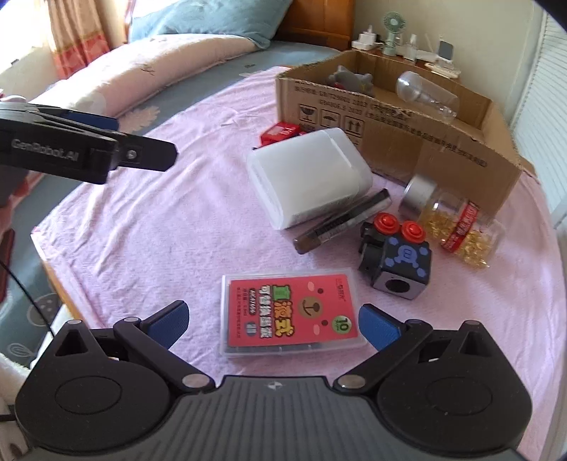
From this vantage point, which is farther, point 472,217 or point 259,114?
point 259,114

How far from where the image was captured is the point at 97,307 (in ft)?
0.55

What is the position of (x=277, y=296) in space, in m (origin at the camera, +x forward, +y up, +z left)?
(0.162, -0.033, -0.002)

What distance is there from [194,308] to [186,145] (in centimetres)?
21.1

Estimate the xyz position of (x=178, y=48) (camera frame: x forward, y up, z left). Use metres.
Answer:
(0.610, 0.601, 0.297)

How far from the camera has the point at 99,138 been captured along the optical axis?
0.09 meters

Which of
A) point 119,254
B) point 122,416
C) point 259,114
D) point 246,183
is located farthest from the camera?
point 259,114

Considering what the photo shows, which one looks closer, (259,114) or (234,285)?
(234,285)

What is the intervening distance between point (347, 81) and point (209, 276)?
0.26m

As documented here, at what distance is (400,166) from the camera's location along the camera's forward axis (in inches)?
8.75

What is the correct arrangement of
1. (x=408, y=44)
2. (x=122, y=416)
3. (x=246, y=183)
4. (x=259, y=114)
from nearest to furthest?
1. (x=122, y=416)
2. (x=246, y=183)
3. (x=259, y=114)
4. (x=408, y=44)

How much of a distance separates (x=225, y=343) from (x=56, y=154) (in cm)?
14.1

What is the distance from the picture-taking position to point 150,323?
0.09 meters

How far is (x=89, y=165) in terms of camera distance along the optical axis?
0.291 feet

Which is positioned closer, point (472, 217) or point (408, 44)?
point (472, 217)

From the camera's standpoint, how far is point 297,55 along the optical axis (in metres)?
0.79

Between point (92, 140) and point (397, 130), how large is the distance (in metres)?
0.22

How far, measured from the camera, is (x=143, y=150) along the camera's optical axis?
13.2 centimetres

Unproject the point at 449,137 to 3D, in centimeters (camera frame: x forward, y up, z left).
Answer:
(17.1, 8.8, -14.6)

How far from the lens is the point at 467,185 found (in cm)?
18.8

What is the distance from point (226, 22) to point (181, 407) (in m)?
1.20

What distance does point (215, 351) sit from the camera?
15.2 cm

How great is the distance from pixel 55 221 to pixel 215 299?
0.23 meters
